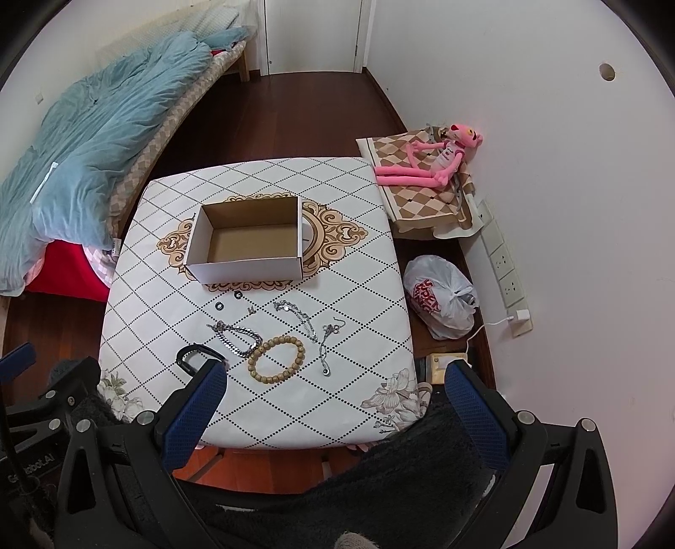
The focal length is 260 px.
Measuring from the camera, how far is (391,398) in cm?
34.7

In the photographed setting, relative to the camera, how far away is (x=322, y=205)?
0.489m

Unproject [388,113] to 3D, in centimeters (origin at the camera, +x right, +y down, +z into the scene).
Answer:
(36.0, -118.7, 147.5)

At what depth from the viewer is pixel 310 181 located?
516mm

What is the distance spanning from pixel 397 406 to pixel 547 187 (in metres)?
0.610

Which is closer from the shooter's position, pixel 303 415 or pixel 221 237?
pixel 303 415

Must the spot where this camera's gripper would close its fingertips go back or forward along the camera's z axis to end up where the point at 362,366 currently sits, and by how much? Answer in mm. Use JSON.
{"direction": "forward", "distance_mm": 237}

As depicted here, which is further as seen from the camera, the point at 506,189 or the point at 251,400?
the point at 506,189

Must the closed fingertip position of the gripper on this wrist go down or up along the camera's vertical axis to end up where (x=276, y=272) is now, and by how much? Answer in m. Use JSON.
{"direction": "up", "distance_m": 0.058}

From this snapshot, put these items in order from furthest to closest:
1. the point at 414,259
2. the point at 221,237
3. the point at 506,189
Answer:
the point at 414,259 → the point at 506,189 → the point at 221,237

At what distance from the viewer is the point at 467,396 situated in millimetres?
85

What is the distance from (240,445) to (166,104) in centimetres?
105.8

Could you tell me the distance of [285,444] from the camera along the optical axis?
0.315 meters

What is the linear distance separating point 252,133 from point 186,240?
1.190m

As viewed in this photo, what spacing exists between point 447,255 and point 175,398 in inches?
39.36

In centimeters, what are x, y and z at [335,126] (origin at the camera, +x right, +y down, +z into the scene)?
(-0.1, -96.6, 135.1)

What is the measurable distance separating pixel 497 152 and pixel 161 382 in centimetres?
99.7

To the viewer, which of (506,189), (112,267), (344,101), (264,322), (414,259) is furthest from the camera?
(344,101)

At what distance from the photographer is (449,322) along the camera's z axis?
2.410 feet

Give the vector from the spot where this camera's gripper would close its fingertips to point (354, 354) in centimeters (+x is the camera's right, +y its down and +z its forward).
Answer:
(2.7, 6.2, 24.5)

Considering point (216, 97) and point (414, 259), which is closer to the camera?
point (414, 259)

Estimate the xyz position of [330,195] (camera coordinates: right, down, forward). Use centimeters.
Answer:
(-1.1, -18.3, 50.0)

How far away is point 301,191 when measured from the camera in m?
0.502

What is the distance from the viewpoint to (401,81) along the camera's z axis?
1.159m

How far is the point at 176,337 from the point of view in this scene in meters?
0.363

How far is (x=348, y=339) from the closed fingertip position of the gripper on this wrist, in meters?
0.257

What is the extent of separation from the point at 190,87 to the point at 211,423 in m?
1.276
